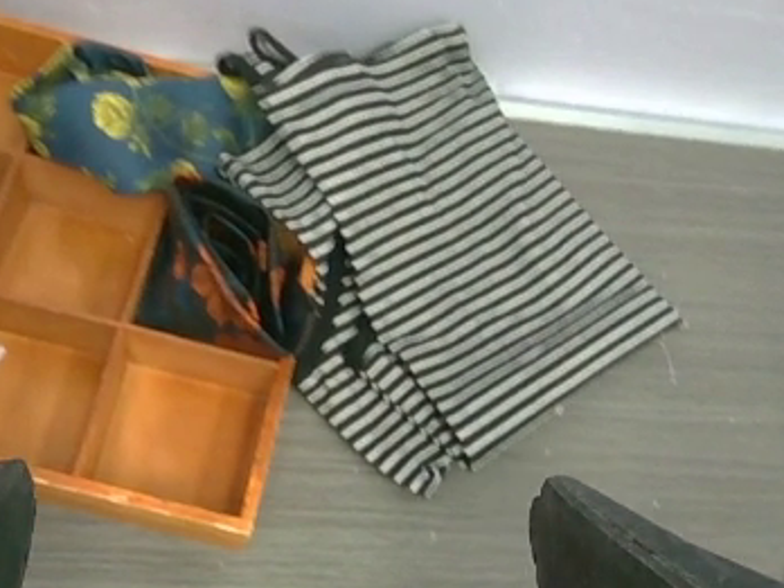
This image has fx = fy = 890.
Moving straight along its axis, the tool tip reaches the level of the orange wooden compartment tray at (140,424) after 0.206 m.
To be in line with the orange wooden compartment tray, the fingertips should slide 0.082 m left.
